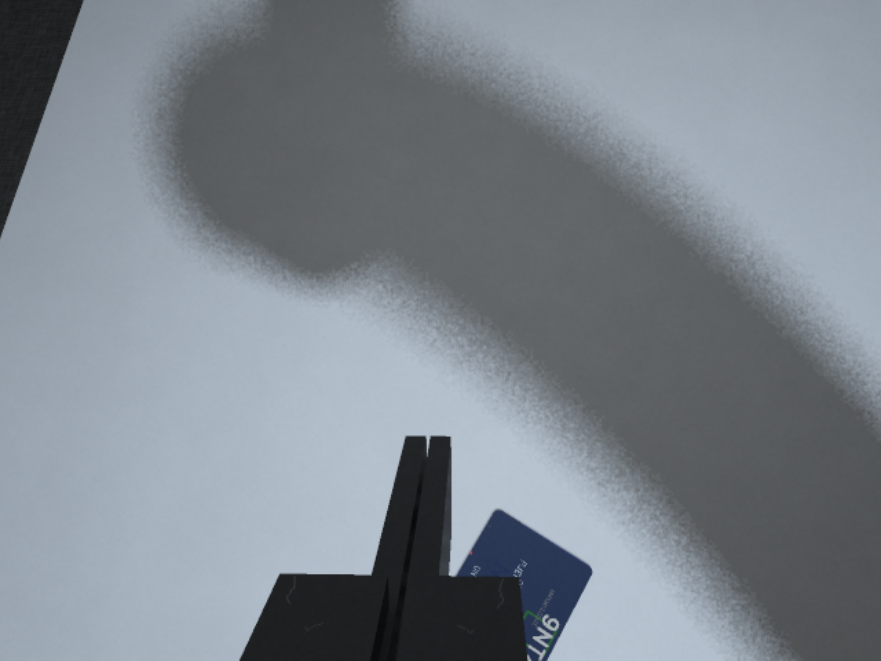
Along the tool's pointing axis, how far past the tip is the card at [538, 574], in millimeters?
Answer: Approx. 138 millimeters.
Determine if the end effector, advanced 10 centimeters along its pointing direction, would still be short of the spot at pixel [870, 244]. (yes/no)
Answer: Yes.
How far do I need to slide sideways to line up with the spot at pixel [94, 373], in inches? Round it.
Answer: 8 inches to the left.
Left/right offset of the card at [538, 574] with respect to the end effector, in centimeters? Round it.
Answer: 4 centimeters to the right.
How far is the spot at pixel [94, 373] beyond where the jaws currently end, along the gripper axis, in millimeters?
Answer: Approx. 214 millimeters.
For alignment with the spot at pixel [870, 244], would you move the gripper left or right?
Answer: Right.
